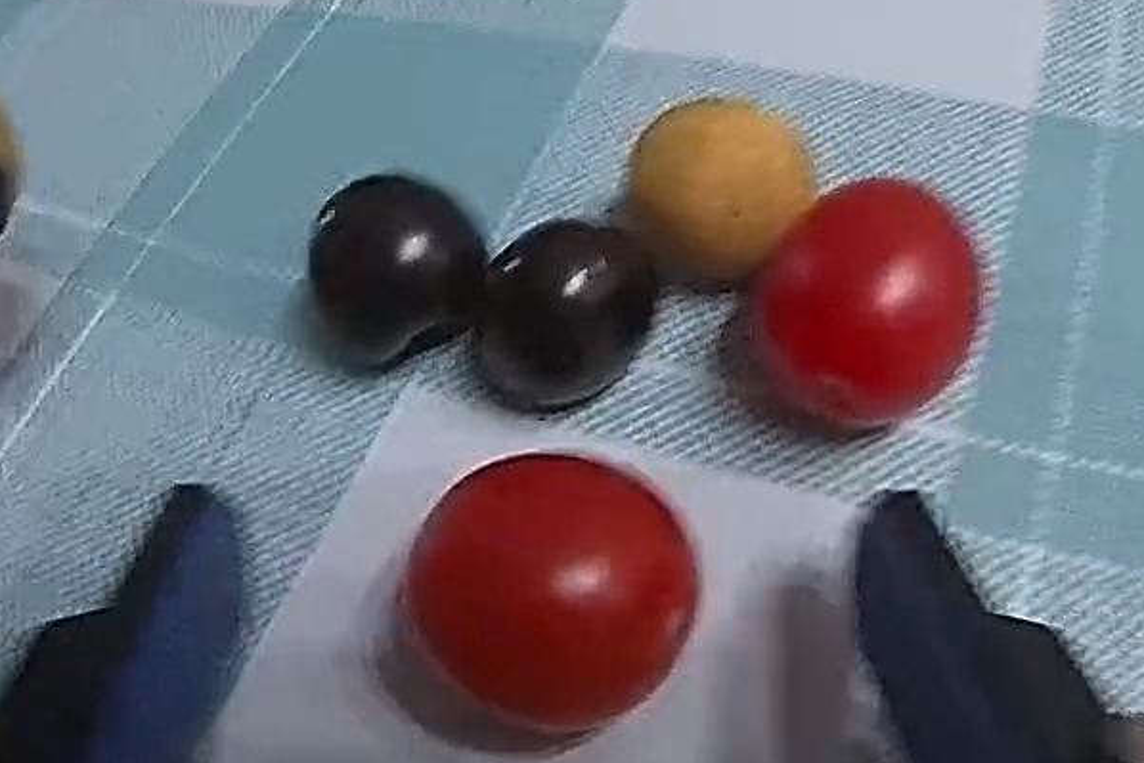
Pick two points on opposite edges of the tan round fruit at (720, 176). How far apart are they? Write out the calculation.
Actual size: about 2.5 cm
Edge pixels: (656, 254), (773, 113)
Size in pixels = sqrt((773 - 656)^2 + (254 - 113)^2) = 183 px
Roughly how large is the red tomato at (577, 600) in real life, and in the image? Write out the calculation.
Actual size: about 3.0 cm
Edge pixels: (416, 539), (686, 641)
Size in pixels = sqrt((686 - 416)^2 + (641 - 539)^2) = 289 px
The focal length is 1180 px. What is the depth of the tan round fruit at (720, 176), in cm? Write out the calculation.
Distance from the camera = focal length * actual size / size in pixels = 1180 * 2.5 / 183 = 16.1 cm
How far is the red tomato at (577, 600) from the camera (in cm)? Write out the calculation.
Distance from the camera = focal length * actual size / size in pixels = 1180 * 3.0 / 289 = 12.2 cm
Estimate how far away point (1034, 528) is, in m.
0.132
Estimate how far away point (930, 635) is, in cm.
9.3
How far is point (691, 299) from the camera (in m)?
0.165
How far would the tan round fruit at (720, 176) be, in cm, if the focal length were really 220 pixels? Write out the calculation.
Distance from the camera = focal length * actual size / size in pixels = 220 * 2.5 / 183 = 3.0 cm
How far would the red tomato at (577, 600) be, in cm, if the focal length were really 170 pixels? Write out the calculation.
Distance from the camera = focal length * actual size / size in pixels = 170 * 3.0 / 289 = 1.8 cm
